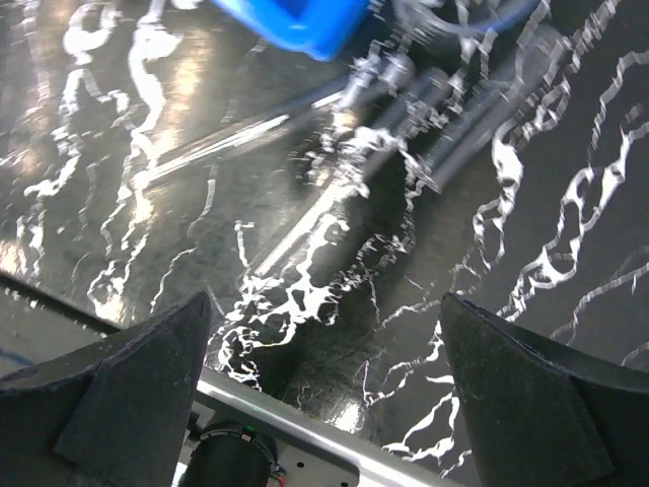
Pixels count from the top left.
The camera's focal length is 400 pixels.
Input: Depth check: which is nearer the camera, the point at 242,277 or the blue bin seen at 295,20?
Output: the blue bin seen at 295,20
Input: Depth check: which is nearer the camera, the point at 419,171 or the point at 37,309?
Output: the point at 419,171
Input: Estimate the distance between the camera and the point at 471,234. (in cm)
Output: 25.3 centimeters
